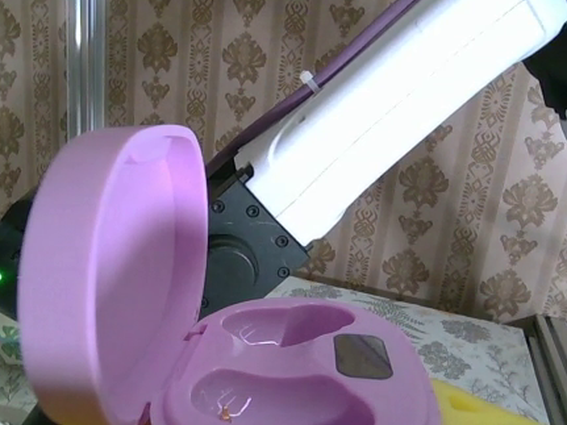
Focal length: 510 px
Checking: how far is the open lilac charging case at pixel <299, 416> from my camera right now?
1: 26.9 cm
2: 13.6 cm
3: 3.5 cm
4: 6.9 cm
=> 4
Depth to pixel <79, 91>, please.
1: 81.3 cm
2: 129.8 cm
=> 1
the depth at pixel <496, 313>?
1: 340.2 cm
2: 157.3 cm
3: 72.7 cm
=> 3
